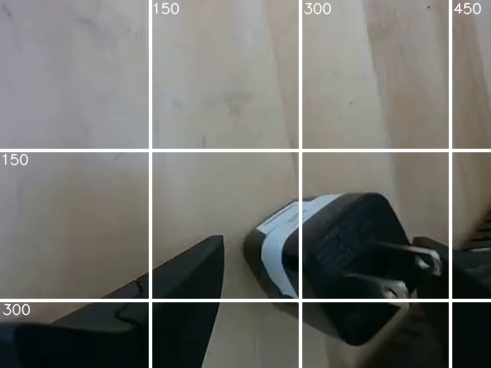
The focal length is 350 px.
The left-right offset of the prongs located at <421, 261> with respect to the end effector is 2.6 cm to the right.
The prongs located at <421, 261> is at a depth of 9.3 cm.
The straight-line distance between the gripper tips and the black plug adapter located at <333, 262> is 1.7 cm.
